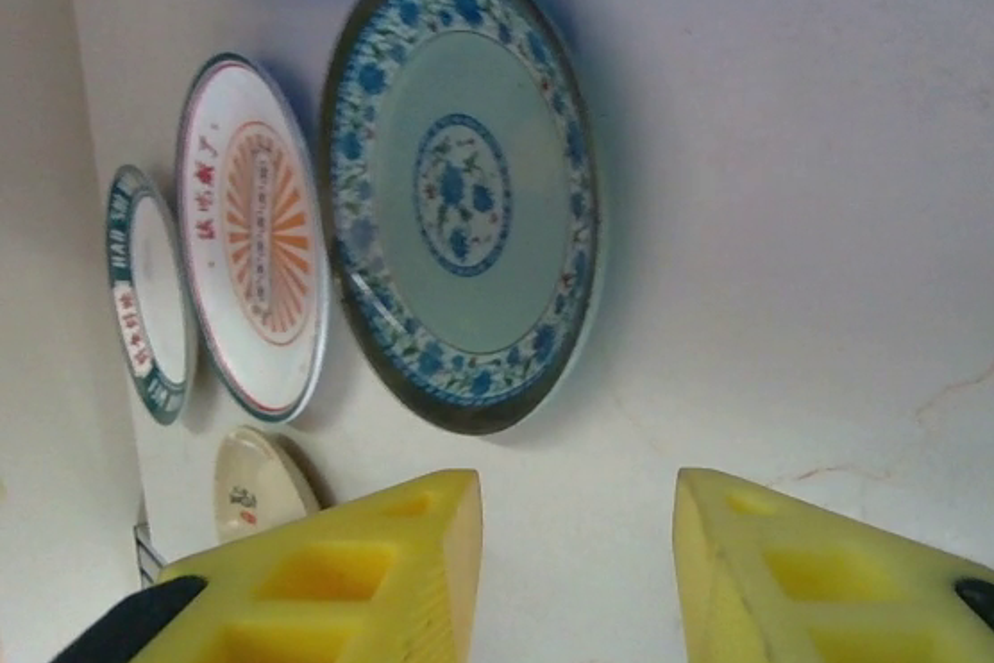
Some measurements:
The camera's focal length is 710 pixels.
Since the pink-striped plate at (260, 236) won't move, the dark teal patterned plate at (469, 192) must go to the left in the image to meet it.
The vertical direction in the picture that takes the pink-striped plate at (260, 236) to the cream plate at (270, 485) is down.
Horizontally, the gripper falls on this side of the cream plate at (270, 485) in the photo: right
